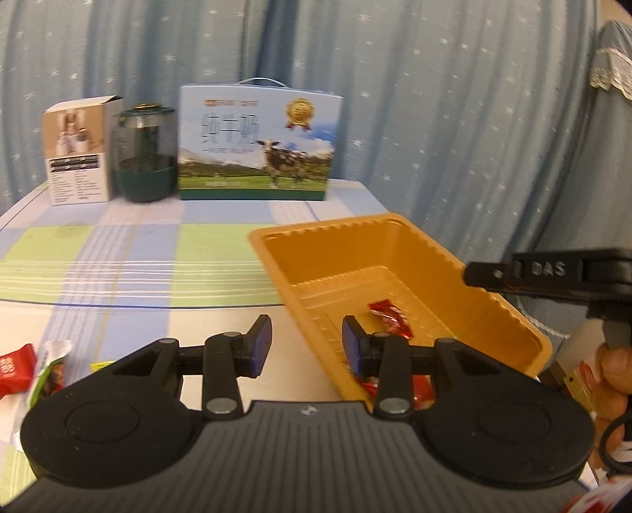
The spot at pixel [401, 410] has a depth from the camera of 0.057m.
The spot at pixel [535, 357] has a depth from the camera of 0.210m.
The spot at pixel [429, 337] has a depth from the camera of 0.302m.
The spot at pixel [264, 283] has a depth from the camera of 0.344m.
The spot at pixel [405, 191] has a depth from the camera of 0.824m.
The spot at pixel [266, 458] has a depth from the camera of 0.045m.
